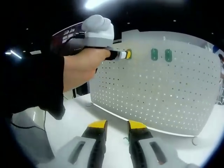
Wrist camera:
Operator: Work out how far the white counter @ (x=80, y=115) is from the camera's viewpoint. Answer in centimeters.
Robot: roughly 36.5 centimeters
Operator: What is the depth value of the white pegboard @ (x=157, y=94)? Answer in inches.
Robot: roughly 9.4 inches
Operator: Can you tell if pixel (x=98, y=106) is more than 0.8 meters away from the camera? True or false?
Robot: false
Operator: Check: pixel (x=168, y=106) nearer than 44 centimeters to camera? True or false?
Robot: true
